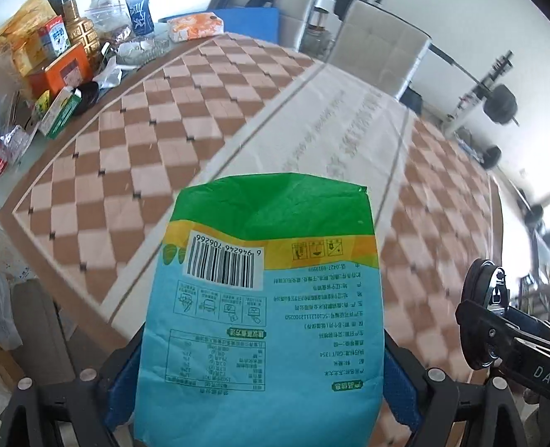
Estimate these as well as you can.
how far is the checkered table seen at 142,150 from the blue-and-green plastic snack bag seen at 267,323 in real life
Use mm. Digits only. 426
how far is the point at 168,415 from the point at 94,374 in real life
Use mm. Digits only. 30
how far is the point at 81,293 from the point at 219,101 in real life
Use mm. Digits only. 438
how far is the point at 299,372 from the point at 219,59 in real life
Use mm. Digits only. 695
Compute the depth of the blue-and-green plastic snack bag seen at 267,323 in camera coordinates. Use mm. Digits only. 89
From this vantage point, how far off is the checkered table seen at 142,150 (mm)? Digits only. 400
